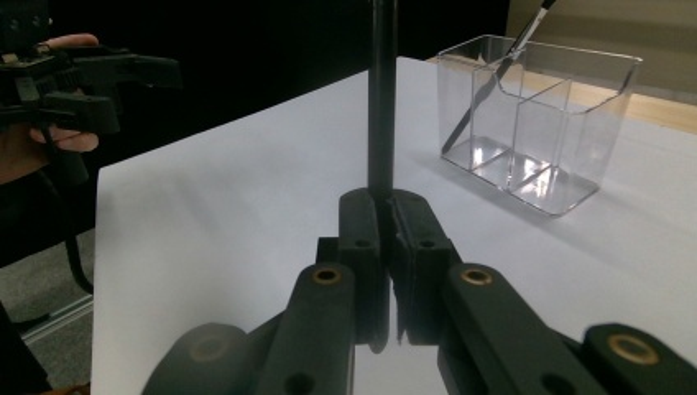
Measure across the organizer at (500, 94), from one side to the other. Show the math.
Actual span ≈ 12.0 cm
Edge pixels: (518, 198), (541, 43)
Apparent span = √((541 - 518)² + (198 - 43)²) = 157 px
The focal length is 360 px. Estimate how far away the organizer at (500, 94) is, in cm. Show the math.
Depth = focal length · actual span / apparent span = 360 · 12.0 / 157 = 27.5 cm
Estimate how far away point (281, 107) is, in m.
0.53
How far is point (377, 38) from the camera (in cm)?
7.6
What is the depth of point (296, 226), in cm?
30.7
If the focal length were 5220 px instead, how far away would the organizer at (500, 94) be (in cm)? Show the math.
Depth = focal length · actual span / apparent span = 5220 · 12.0 / 157 = 399.0 cm
